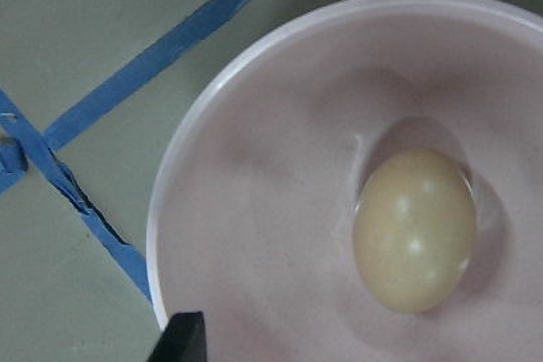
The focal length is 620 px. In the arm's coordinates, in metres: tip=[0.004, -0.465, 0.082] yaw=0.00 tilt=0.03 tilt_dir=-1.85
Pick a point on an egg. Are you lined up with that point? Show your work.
Egg: at (417, 217)
Going straight down, the gripper lands at: (378, 253)
Gap right in the picture ~ 0.013 m
Gap up in the picture ~ 0.012 m
Picture right, in the arm's axes = (cos(yaw), sin(yaw)) = (cos(0.00), sin(0.00)) = (1.000, 0.000)
Picture up, in the arm's axes = (-sin(yaw), cos(yaw)) = (0.000, 1.000)
Move = gap right * picture right + gap up * picture up = 0.013 * (1.000, 0.000) + 0.012 * (0.000, 1.000) = (0.013, 0.012) m
New position = tip + move = (0.004, -0.465) + (0.013, 0.012) = (0.017, -0.453) m
Distance to move = sqrt(0.013**2 + 0.012**2) = 0.018 m
Lined up (within 0.02 m)? 0.018 < 0.02, so yes
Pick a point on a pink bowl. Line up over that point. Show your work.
Pink bowl: at (470, 77)
Going straight down, the gripper lands at: (378, 253)
Gap right in the picture ~ 0.032 m
Gap up in the picture ~ 0.058 m
Picture right, in the arm's axes = (cos(yaw), sin(yaw)) = (cos(0.00), sin(0.00)) = (1.000, 0.000)
Picture up, in the arm's axes = (-sin(yaw), cos(yaw)) = (0.000, 1.000)
Move = gap right * picture right + gap up * picture up = 0.032 * (1.000, 0.000) + 0.058 * (0.000, 1.000) = (0.032, 0.058) m
New position = tip + move = (0.004, -0.465) + (0.032, 0.058) = (0.036, -0.407) m
Distance to move = sqrt(0.032**2 + 0.058**2) = 0.066 m
Lined up already (within 0.02 m)? 0.066 >= 0.02, so no
